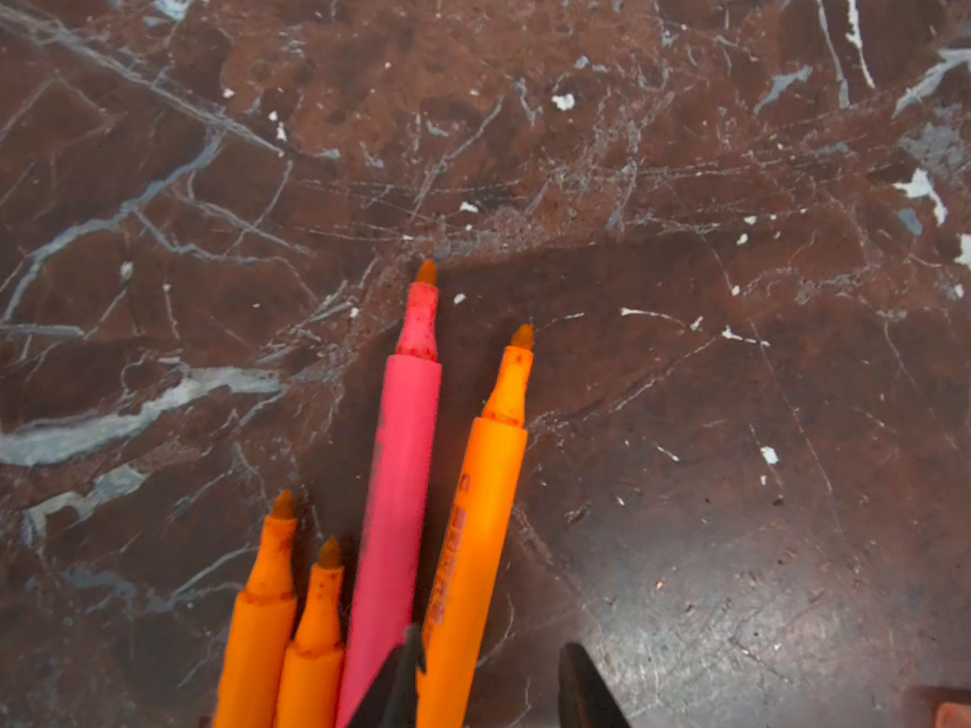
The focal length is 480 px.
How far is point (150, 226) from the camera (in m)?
0.143
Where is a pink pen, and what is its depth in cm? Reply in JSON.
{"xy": [397, 492], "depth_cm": 12.4}
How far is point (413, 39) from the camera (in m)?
0.148
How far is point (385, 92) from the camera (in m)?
0.146
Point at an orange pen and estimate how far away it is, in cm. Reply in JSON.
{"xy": [476, 536], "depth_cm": 12.3}
